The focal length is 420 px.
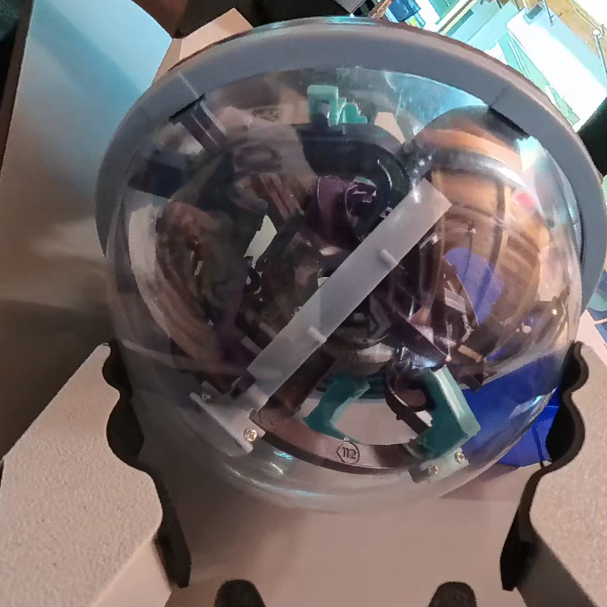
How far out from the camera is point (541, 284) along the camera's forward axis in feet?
0.33

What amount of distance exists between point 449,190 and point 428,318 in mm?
28

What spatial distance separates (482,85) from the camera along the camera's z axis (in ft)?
0.30

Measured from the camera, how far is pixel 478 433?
106 millimetres

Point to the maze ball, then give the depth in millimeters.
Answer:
(349, 268), 90 millimeters

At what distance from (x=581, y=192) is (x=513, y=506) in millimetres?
376

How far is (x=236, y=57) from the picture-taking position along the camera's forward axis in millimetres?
97

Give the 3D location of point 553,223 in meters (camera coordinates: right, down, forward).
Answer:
(0.062, -0.018, 0.101)

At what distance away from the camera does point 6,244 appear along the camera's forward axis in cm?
17.9

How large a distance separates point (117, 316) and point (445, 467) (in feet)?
0.32

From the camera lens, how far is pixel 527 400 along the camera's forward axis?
0.347 ft

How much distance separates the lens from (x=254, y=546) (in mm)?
168

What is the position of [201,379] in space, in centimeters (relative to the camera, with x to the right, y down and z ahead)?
(-2.4, 2.0, 10.5)

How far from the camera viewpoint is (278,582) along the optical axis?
0.17 m
